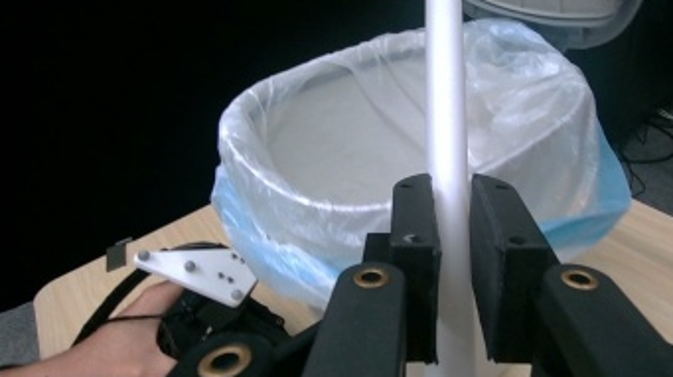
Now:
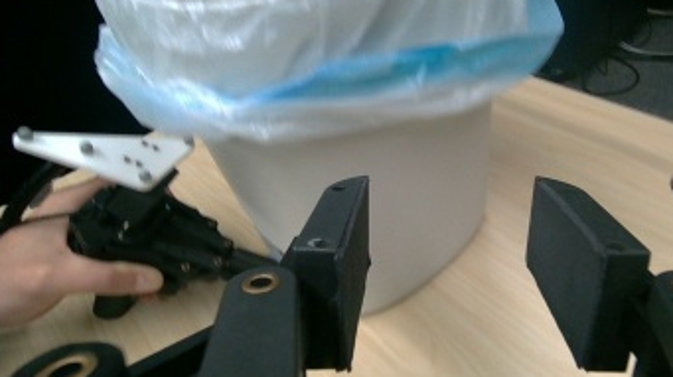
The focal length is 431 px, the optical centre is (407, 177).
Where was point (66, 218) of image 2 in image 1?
[158, 318]
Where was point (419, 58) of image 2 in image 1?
hidden
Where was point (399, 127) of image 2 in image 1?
hidden
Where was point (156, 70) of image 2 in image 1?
[275, 233]
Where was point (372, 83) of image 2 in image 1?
hidden
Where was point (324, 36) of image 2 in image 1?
hidden
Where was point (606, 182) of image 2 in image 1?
[655, 302]
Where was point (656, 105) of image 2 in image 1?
out of view
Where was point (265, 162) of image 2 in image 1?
hidden
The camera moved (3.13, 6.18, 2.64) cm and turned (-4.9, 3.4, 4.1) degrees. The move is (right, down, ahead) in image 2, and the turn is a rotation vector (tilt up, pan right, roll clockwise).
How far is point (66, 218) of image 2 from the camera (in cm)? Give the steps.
Match in image 1: (158, 318)
Lens distortion: small
With the camera's turn undone = (158, 318) rotated by (4.9, -3.4, -4.1) degrees = (139, 301)
Disparity in y = 301 − 218 = 83 px
Pixels from centre = 301 − 177 = 124 px
Depth = (focal length × move down − pixels from centre × move ahead) ÷ disparity = (431 × 6.18 − 124 × 2.64) ÷ 83 = (2663.58 − 327.36) ÷ 83 = 2336.22 ÷ 83 = 28.1 cm
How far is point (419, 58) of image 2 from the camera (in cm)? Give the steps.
Match in image 1: hidden, so can't triangulate
Depth ≈ 18.9 cm
